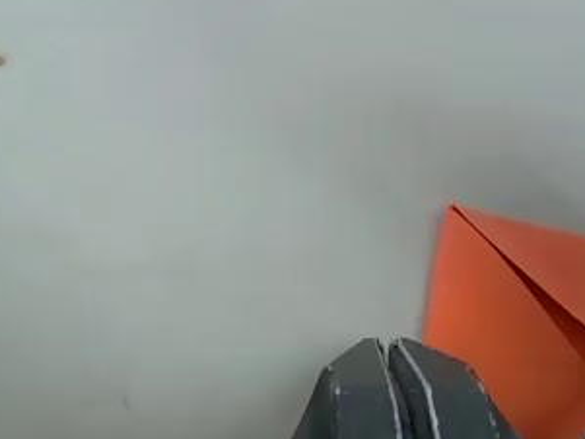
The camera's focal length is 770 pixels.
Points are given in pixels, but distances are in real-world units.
* **Distance (the spot at (506, 121), the spot at (523, 234)):** 2.6 centimeters
* **closer: the spot at (366, 232) or the spot at (395, 416):** The spot at (395, 416)
* **camera depth of the spot at (506, 121):** 13.6 centimeters
* **depth of the spot at (397, 436):** 6.7 centimeters
* **straight-line distance the spot at (395, 416) to the spot at (387, 253):** 5.0 centimeters
